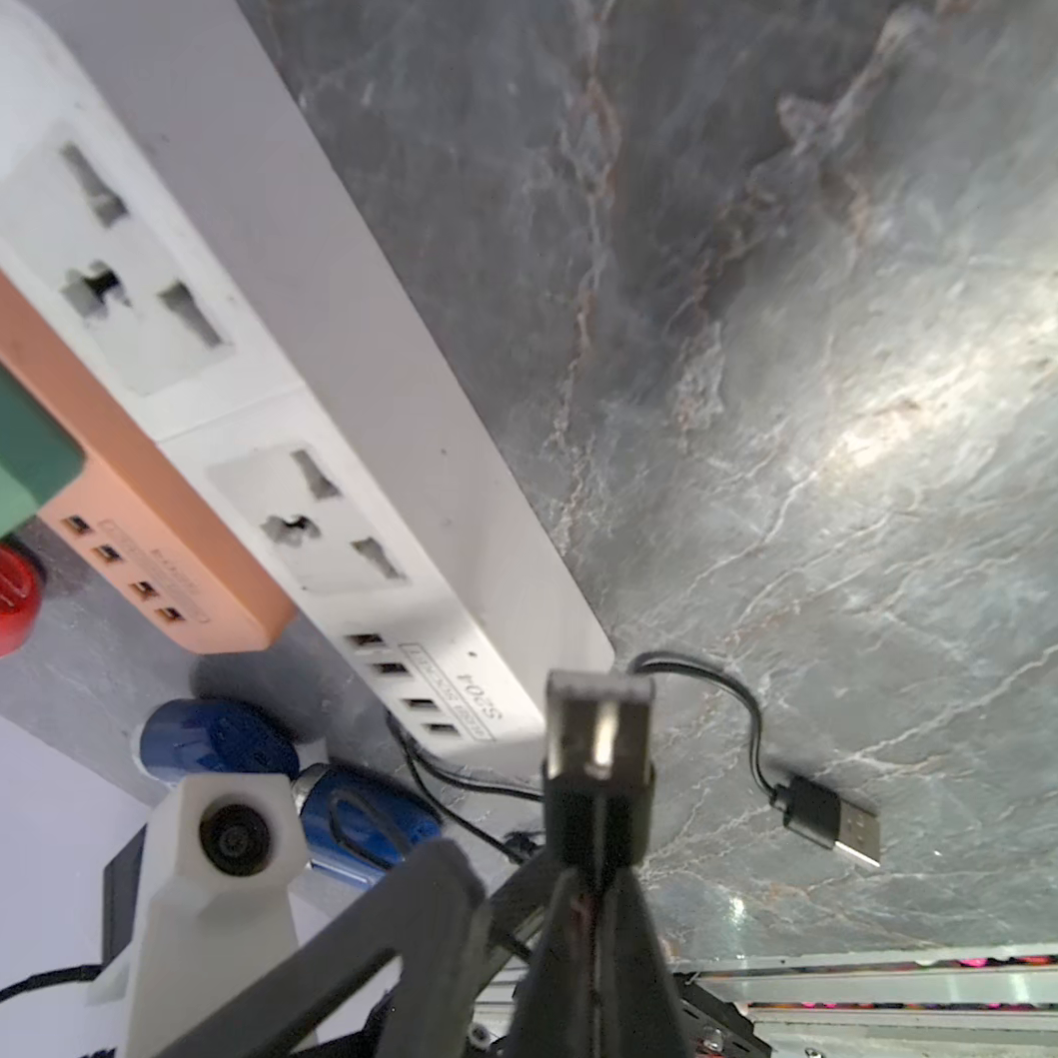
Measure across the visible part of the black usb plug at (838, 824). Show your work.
True size ≈ 3.0 cm
Edges: (775, 791), (881, 846)
Apparent size = √((881 - 775)² + (846 - 791)²) = 119 px
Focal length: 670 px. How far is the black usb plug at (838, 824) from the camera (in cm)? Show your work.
Depth = focal length · true size / apparent size = 670 · 3.0 / 119 = 16.9 cm
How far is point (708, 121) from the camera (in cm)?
9.2
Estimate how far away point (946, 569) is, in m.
0.12
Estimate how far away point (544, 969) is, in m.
0.08
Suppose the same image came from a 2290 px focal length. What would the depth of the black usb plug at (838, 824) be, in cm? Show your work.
Depth = focal length · true size / apparent size = 2290 · 3.0 / 119 = 57.7 cm
